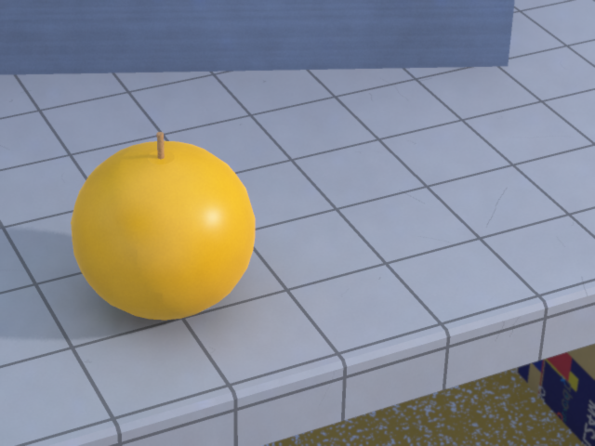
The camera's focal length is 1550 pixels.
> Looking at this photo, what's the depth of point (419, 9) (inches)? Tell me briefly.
Roughly 29.6 in from the viewpoint.
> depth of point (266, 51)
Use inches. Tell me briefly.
That's 29.9 in.
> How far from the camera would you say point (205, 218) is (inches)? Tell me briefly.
Looks like 21.9 in.
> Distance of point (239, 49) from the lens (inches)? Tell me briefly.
Its depth is about 29.8 in.
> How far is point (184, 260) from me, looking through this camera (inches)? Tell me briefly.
Roughly 21.9 in from the viewpoint.
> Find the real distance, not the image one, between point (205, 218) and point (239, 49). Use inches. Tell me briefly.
About 8.5 in, straight-line.
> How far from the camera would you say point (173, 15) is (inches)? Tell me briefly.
The depth is 29.3 in.
